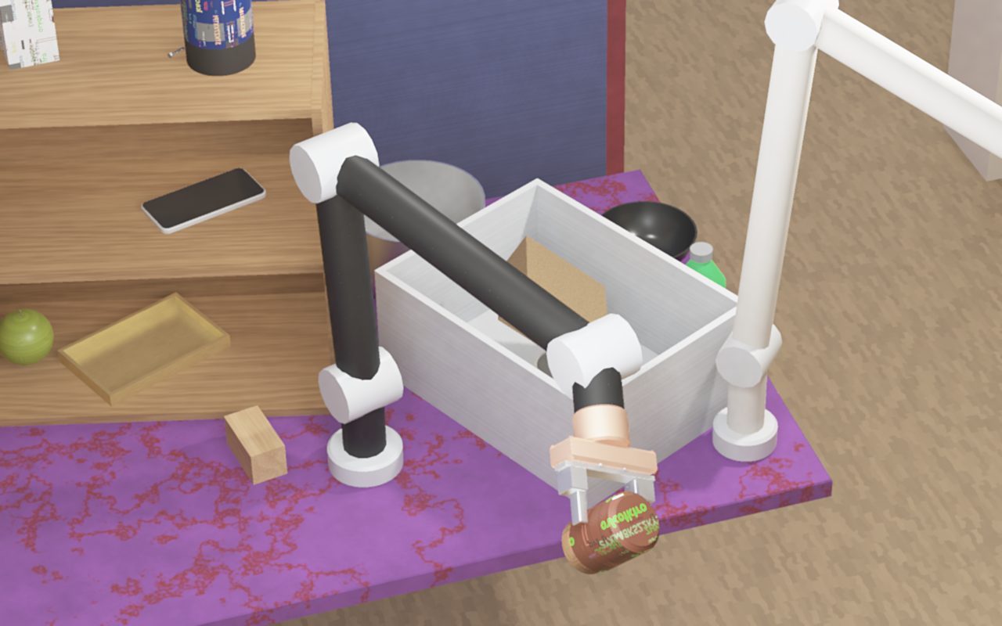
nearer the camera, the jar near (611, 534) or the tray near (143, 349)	the jar
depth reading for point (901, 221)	5.27 m
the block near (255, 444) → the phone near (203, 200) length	0.33 m
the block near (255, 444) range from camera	3.46 m
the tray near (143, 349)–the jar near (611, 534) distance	0.99 m
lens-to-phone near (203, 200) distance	3.53 m
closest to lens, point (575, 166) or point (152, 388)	point (152, 388)
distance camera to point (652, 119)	5.57 m
